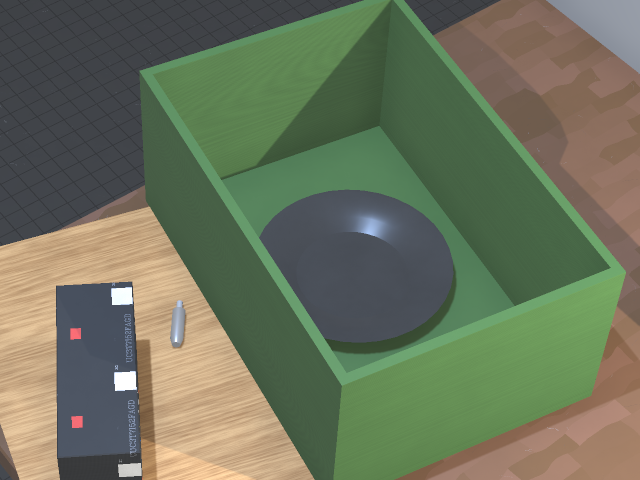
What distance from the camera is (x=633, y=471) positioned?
1.427 meters

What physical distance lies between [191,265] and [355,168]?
209 millimetres

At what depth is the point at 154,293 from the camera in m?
1.530

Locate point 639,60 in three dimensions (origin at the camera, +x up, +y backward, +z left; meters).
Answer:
(0.187, -1.745, -0.333)

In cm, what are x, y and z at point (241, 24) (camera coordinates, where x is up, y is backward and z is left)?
(40.6, -315.7, 14.8)

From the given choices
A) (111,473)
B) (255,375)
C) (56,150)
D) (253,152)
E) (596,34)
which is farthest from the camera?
(56,150)

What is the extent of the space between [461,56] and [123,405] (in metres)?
0.617

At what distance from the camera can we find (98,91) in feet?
9.914

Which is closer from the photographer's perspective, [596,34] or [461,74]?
[461,74]

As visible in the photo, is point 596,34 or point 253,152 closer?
point 253,152

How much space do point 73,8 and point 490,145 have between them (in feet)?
6.022

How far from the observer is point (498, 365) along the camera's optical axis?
1357 millimetres

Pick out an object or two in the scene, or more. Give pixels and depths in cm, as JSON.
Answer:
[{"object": "plug", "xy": [177, 324], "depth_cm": 149.3}, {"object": "box", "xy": [97, 383], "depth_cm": 134.5}]

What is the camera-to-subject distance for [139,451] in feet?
4.279

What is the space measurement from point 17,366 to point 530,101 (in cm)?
59.9

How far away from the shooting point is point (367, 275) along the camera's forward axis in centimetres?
154.7

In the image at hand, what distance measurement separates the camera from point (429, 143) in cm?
158.8

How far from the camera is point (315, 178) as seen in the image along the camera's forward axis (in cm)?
163.1
